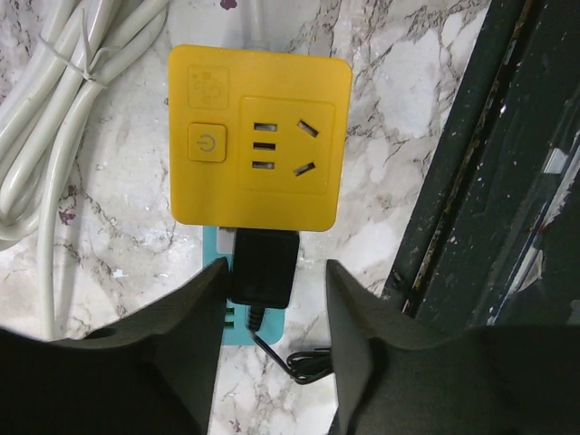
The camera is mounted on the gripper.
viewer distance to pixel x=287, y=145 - 0.118 m
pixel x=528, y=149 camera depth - 0.229 m
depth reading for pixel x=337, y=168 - 0.122 m
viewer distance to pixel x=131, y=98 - 0.192 m
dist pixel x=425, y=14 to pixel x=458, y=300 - 0.193 m
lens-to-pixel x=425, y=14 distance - 0.194 m
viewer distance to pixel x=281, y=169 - 0.121 m
